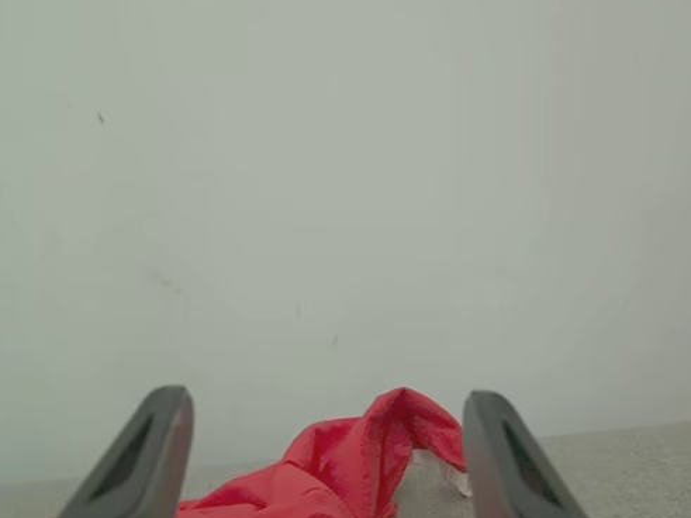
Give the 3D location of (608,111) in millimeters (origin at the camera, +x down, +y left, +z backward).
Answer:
(-126, -228, -631)

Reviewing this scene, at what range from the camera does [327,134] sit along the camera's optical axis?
65.7 cm

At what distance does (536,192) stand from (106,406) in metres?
0.488

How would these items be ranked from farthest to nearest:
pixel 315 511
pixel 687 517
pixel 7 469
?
pixel 7 469, pixel 687 517, pixel 315 511

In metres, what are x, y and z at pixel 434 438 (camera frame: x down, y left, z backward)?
(0.094, -0.046, -0.356)

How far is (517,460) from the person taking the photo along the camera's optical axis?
0.093 metres

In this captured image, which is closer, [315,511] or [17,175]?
[315,511]

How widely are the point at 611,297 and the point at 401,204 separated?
0.216 metres

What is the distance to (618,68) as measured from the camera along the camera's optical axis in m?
0.625

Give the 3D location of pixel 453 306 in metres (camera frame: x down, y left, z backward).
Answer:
(0.046, -0.104, -0.673)

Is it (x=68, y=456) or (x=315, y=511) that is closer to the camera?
(x=315, y=511)

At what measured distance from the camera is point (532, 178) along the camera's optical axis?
0.646 metres

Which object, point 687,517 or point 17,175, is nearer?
point 687,517

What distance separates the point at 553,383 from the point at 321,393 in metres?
0.233

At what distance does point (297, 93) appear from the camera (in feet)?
2.145

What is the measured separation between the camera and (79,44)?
26.18 inches

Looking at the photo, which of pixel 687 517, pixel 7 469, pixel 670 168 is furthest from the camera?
pixel 7 469

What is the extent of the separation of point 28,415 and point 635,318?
2.088 ft

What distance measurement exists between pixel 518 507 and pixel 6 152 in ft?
2.337

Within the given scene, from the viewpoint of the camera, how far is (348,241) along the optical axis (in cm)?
67.2

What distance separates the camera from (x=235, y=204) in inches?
26.62

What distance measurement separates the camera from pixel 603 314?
662mm

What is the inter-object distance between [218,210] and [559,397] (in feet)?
1.251
